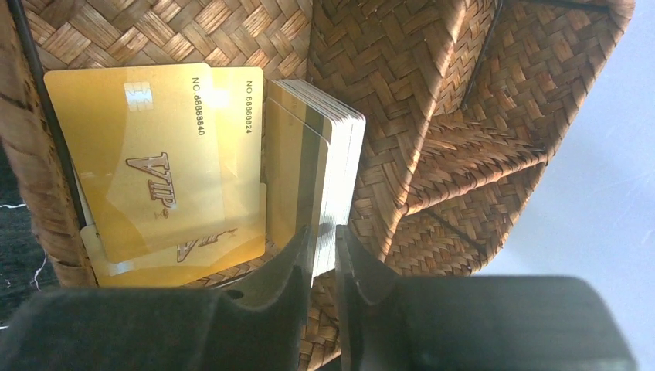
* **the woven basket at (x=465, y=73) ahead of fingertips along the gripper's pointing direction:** 14.3 cm
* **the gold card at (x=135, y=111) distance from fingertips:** 8.3 cm
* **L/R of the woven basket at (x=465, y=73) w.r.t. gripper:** right
